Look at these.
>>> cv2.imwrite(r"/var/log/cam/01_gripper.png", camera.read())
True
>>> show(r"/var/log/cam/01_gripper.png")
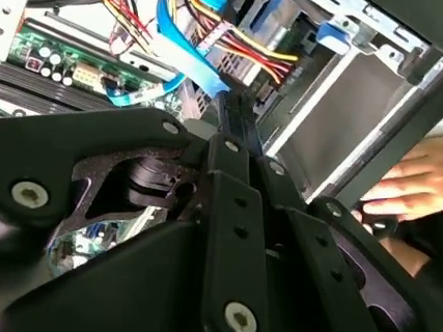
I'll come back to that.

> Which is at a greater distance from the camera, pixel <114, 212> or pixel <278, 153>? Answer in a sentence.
The more distant is pixel <278, 153>.
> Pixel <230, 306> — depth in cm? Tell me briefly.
Close to 6.7 cm.
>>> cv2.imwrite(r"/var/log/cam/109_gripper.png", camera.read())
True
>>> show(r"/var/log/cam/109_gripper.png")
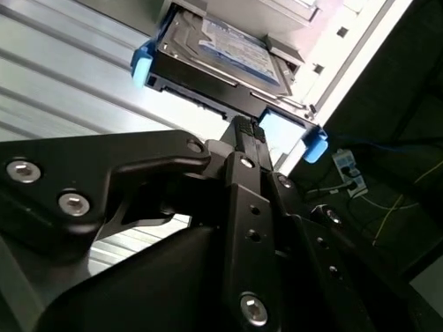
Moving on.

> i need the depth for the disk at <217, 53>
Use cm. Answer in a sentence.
I'd say 21.8 cm.
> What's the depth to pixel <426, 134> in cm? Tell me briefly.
Estimated at 127.3 cm.
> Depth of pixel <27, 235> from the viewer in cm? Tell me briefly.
6.9 cm, roughly.
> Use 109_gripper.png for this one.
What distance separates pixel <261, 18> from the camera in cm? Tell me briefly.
Maybe 30.9 cm.
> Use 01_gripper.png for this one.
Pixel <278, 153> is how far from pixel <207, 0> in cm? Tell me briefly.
17.3 cm or so.
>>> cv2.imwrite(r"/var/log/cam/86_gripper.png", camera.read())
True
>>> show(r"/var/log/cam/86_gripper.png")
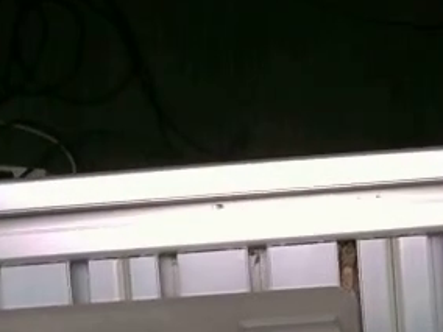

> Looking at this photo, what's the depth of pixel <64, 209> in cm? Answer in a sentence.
The depth is 28.1 cm.
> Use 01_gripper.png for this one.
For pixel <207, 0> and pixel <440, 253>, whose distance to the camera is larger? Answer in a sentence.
Pixel <440, 253> lies farther out.
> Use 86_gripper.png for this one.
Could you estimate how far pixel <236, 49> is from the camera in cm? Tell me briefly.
113.7 cm, roughly.
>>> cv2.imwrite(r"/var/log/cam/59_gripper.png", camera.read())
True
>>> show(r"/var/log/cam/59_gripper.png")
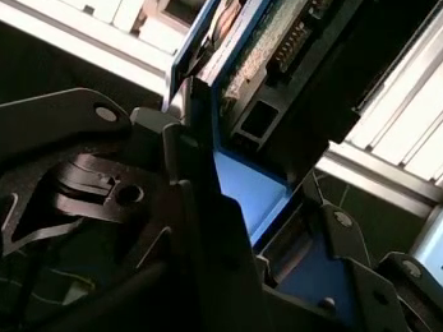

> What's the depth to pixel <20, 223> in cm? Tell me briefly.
Estimated at 9.7 cm.
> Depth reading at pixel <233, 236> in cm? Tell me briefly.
Around 9.1 cm.
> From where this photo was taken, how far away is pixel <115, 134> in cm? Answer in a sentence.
I'd say 10.6 cm.
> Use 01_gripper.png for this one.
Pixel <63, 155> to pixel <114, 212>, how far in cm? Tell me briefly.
About 3.1 cm apart.
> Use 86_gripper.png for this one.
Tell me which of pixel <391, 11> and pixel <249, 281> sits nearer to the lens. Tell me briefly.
pixel <249, 281>
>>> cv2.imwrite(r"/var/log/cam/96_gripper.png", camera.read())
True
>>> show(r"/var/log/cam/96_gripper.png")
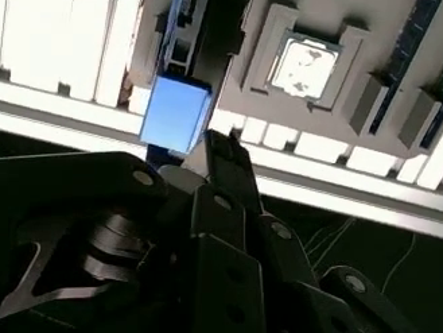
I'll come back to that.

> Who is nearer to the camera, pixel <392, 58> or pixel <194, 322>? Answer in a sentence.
I'd say pixel <194, 322>.
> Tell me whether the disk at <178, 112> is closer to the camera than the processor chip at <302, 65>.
yes
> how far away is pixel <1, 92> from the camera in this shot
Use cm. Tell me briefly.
Maybe 34.8 cm.
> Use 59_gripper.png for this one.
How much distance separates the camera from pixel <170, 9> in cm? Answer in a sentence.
The depth is 36.5 cm.
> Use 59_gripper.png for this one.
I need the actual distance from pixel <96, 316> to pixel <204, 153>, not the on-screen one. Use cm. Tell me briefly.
About 5.1 cm apart.
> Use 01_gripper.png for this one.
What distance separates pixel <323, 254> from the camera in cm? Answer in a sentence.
It's 9.3 cm away.
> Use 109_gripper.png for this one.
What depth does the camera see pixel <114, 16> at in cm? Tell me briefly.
Depth: 31.1 cm.
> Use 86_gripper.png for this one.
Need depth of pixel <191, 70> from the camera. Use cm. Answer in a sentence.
Its depth is about 114.2 cm.
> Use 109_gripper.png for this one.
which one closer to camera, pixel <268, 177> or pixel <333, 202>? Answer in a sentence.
Pixel <268, 177> is nearer the lens.
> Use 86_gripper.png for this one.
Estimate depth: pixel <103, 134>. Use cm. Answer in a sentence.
The depth is 114.8 cm.
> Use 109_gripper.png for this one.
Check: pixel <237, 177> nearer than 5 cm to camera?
no
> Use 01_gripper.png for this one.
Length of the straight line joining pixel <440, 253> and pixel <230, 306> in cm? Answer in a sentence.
It comes to 83.7 cm.
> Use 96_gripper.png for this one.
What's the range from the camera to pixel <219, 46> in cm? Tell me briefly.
Around 18.8 cm.
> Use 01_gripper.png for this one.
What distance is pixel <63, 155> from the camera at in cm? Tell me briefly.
Around 8.1 cm.
